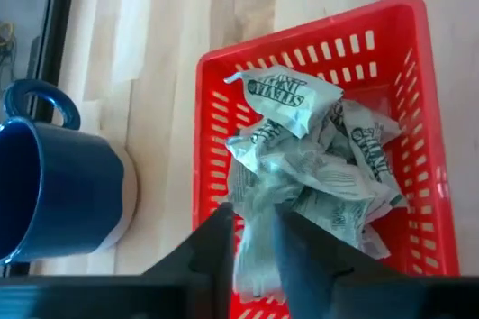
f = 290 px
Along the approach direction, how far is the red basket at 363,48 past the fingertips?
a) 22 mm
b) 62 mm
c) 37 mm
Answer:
b) 62 mm
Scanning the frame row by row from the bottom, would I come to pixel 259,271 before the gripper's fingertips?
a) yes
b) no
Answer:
a) yes
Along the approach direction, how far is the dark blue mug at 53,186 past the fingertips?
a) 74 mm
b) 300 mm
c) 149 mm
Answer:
a) 74 mm
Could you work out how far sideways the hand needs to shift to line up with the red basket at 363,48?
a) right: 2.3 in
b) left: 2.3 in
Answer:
a) right: 2.3 in
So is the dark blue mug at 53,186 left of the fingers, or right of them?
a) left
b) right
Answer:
a) left
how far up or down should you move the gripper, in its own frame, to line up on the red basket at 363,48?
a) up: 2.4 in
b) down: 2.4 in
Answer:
a) up: 2.4 in
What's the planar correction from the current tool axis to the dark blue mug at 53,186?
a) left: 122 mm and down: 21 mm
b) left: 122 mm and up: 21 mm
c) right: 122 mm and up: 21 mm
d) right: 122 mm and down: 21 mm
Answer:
a) left: 122 mm and down: 21 mm
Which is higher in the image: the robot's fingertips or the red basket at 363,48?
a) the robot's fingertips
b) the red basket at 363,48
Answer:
b) the red basket at 363,48
